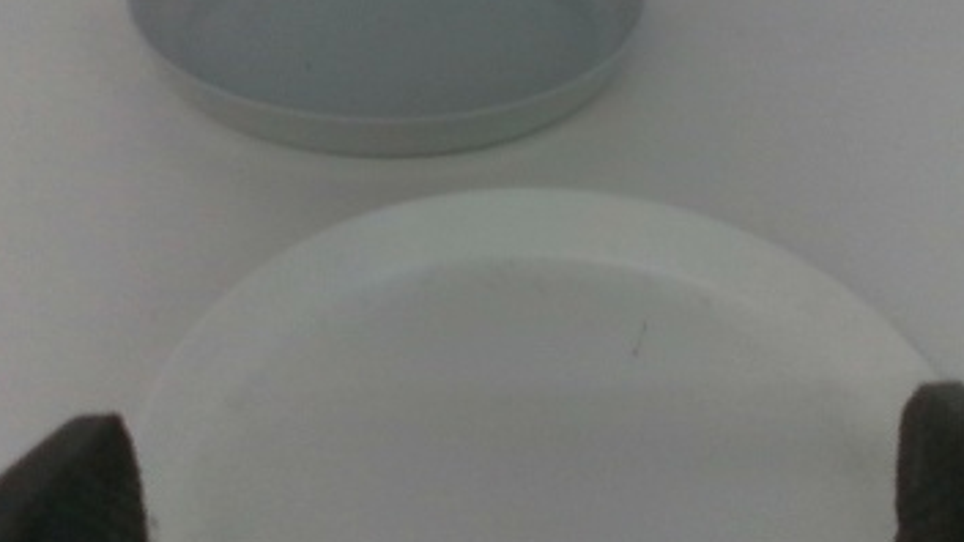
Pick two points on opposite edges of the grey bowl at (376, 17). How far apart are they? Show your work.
Real size: about 18.5 cm
Edges: (135, 17), (636, 17)
Apparent size = 636 - 135 = 501 px
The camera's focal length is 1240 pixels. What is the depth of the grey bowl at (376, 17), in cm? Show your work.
Depth = focal length * real size / apparent size = 1240 * 18.5 / 501 = 45.8 cm
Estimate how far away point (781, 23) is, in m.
0.499
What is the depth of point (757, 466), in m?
0.304
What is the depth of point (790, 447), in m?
0.310
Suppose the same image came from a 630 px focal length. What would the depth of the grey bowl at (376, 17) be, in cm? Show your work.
Depth = focal length * real size / apparent size = 630 * 18.5 / 501 = 23.3 cm
